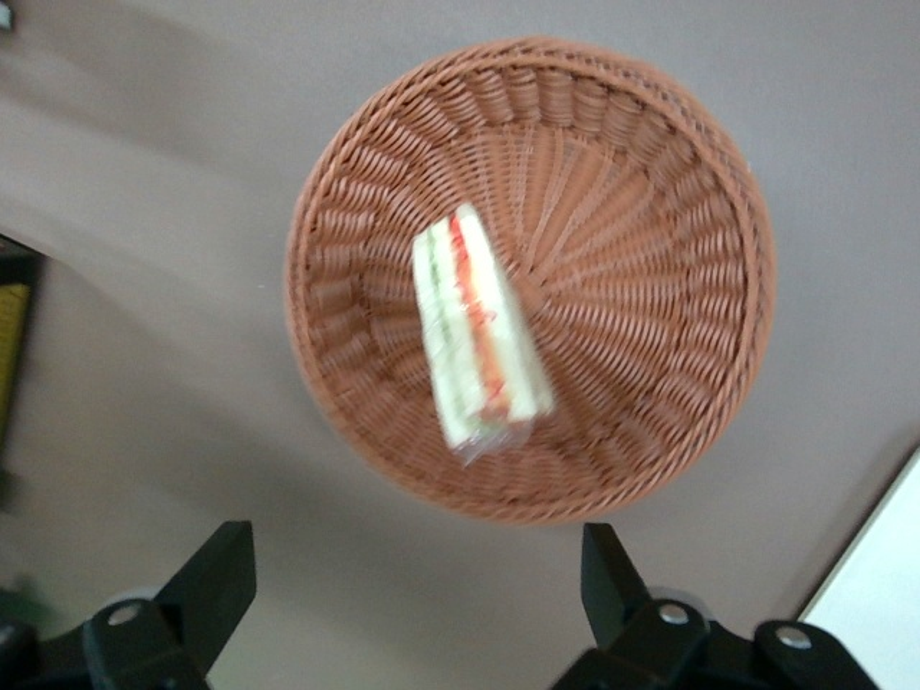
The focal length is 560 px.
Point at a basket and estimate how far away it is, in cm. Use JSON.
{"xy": [676, 187], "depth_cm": 33.6}
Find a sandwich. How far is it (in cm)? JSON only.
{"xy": [476, 339], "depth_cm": 29.9}
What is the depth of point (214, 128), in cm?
38.9
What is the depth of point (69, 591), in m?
0.510
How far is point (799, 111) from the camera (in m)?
0.337
